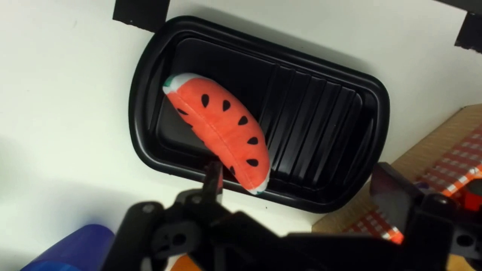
Operator: How long is the red toy watermelon slice located at (226,127) physically, in cm?
Robot: 12.4
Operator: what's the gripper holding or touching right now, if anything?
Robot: It doesn't appear to be holding anything, though one dark finger overlaps the lower edge of the tray in view, so contact there is hard to rule out.
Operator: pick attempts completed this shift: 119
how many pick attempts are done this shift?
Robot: 119 pick attempts
Operator: Width across the red toy watermelon slice located at (226,127), please. Answer in cm.
Robot: 5.3
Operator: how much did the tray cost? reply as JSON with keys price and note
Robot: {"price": null, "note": "can't tell the price from a photo"}
Operator: Please report the distance between the lens and the black tray located at (226,56). Answer in cm.
Robot: 28.1
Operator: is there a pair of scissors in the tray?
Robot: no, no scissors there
